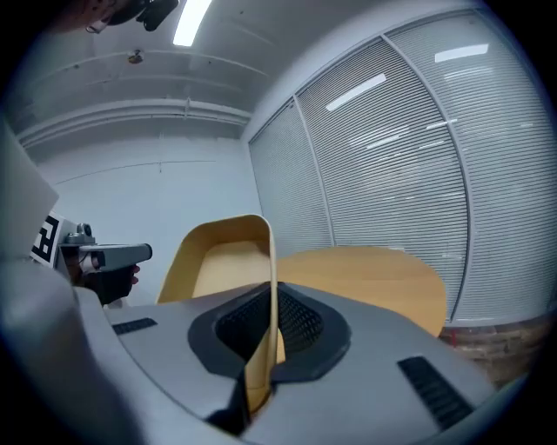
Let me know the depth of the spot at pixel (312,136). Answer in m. 1.150 m
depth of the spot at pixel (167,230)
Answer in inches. 56.5 in
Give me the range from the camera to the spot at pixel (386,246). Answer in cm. 83.4 cm
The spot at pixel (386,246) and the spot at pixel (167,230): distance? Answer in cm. 237.8 cm
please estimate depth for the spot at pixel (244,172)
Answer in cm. 215.8 cm
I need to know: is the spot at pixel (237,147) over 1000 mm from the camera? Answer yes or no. yes
